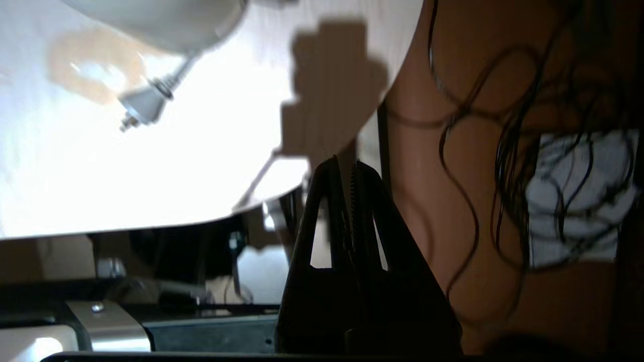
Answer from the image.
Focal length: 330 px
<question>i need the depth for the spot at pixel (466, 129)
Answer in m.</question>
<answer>The spot at pixel (466, 129) sits about 0.662 metres away.</answer>
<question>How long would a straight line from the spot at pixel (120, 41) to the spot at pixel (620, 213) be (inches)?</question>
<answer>The distance is about 37.9 inches.</answer>
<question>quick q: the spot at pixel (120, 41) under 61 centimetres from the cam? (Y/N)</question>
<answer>Y</answer>
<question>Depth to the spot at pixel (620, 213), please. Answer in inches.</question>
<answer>Around 27.7 inches.</answer>
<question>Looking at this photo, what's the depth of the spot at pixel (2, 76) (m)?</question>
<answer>That's 0.327 metres.</answer>
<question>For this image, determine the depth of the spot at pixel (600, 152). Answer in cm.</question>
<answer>It's about 67.0 centimetres away.</answer>
